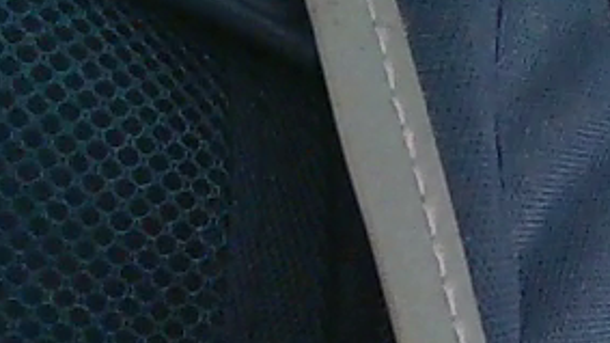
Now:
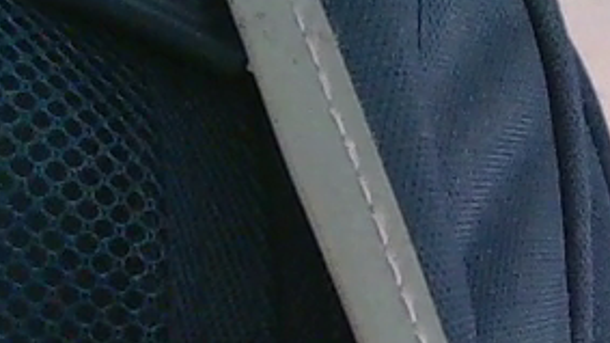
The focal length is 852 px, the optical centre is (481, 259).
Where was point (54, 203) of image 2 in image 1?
moved
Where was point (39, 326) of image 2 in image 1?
moved
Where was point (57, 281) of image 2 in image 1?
moved
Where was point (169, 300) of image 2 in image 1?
moved
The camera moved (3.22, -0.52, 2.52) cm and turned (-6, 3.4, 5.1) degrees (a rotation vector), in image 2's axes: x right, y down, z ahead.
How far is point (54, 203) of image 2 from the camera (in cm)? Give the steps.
Same point in image 1: it moved, so can't triangulate
Estimated depth ≈ 8.6 cm
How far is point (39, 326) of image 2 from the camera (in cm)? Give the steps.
Same point in image 1: it moved, so can't triangulate
Estimated depth ≈ 8.5 cm
